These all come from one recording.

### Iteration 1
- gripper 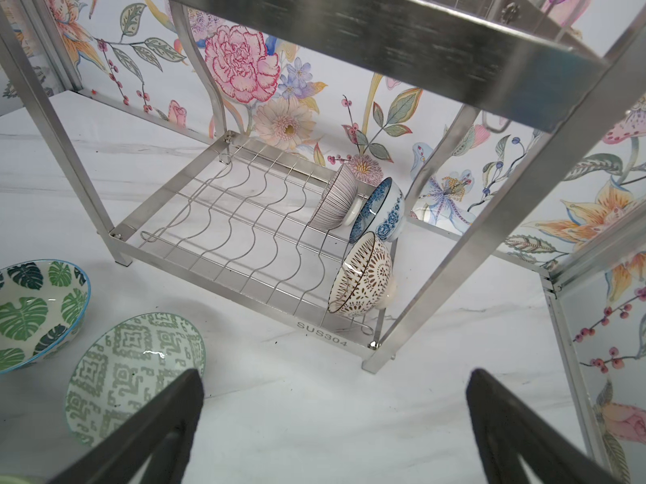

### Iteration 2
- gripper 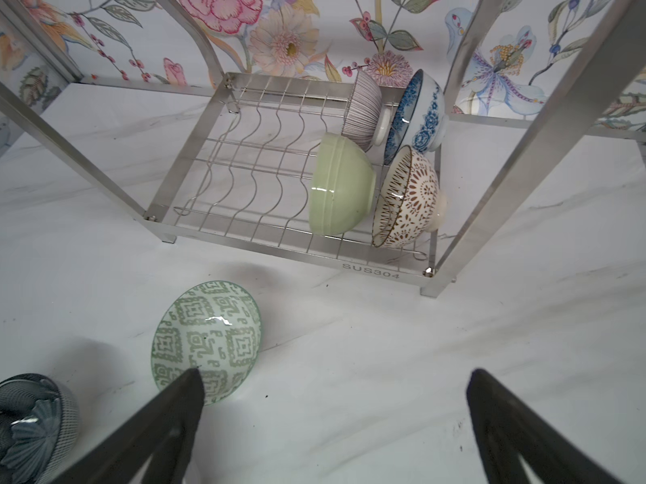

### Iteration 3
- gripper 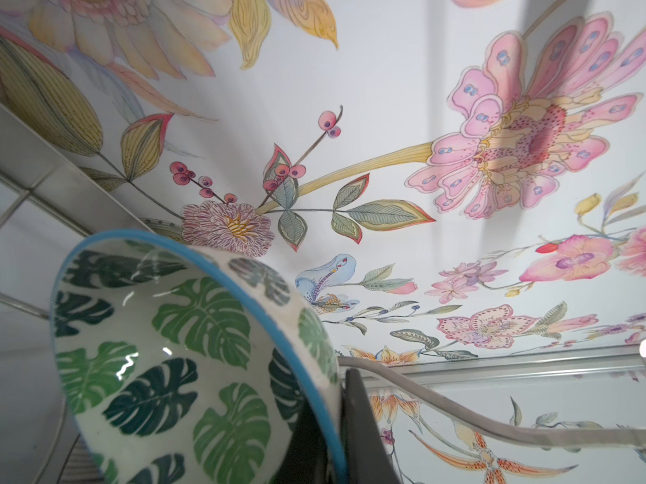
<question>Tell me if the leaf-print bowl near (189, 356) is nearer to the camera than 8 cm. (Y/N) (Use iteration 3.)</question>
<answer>N</answer>
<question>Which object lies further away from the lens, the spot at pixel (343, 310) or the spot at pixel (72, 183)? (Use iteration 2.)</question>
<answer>The spot at pixel (72, 183)</answer>
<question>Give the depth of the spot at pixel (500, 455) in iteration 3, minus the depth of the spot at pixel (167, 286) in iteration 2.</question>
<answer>9.2 cm</answer>
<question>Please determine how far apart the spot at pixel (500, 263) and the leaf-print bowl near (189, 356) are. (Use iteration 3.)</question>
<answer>32.7 cm</answer>
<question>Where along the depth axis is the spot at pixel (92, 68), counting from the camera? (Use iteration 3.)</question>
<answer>15.1 cm</answer>
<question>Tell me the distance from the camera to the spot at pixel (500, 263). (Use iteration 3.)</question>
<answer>31.1 cm</answer>
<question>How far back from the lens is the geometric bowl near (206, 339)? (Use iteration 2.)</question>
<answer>33.9 cm</answer>
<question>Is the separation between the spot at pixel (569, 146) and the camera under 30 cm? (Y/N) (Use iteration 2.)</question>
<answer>Y</answer>
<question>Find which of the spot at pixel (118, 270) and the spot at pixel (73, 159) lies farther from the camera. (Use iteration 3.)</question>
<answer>The spot at pixel (73, 159)</answer>
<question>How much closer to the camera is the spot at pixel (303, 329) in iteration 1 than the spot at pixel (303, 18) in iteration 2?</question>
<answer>9.0 cm</answer>
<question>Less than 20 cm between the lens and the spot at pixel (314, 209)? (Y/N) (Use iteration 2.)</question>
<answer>N</answer>
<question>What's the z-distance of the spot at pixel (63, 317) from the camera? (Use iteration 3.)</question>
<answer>10.3 cm</answer>
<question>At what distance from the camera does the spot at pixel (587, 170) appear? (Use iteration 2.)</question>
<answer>39.2 cm</answer>
